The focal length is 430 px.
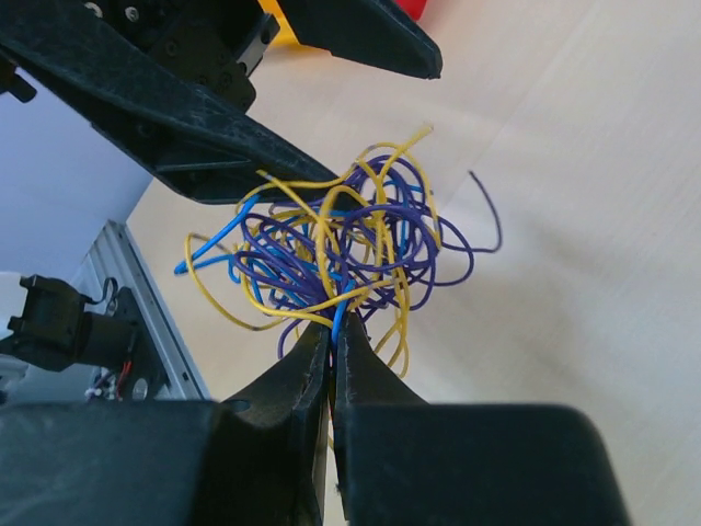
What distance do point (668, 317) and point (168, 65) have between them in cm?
26.9

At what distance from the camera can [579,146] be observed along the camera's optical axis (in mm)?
289

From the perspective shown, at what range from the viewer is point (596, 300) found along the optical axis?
0.251 meters

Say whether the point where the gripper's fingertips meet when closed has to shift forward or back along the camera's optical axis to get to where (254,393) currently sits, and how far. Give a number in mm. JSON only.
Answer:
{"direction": "back", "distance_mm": 69}

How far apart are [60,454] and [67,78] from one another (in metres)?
0.129

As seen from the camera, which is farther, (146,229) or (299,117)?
(146,229)

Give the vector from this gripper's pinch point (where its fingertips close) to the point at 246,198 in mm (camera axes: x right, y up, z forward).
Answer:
(-35, 45, 17)

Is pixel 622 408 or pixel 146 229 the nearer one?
pixel 622 408

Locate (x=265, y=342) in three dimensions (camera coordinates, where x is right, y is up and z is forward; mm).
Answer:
(-81, -71, 405)

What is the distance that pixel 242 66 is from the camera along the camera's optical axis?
7.69 inches

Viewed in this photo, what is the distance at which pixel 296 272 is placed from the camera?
0.489 ft

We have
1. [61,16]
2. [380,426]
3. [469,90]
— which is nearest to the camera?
[380,426]

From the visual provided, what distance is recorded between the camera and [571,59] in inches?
12.42

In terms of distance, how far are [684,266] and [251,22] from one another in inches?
10.01

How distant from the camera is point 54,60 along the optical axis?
12.0 cm

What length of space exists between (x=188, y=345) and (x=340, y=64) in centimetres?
35.9

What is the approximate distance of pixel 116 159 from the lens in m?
0.705

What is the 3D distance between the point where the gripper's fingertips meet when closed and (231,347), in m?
0.311

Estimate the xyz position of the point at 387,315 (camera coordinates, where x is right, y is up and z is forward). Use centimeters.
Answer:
(2.7, -3.8, 33.5)

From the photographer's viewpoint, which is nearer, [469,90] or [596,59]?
[596,59]

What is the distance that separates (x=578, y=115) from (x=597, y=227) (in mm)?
87

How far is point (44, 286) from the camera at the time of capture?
1.510 feet

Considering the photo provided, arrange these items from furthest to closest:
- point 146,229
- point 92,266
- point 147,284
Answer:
point 92,266 → point 146,229 → point 147,284

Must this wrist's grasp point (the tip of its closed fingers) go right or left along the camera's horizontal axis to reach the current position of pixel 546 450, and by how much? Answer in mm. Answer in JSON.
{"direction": "right", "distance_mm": 19}

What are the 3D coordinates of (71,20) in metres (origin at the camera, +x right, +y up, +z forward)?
(-0.080, 0.070, 0.122)

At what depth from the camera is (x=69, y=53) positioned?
122 mm

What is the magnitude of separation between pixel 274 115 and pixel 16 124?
389 millimetres
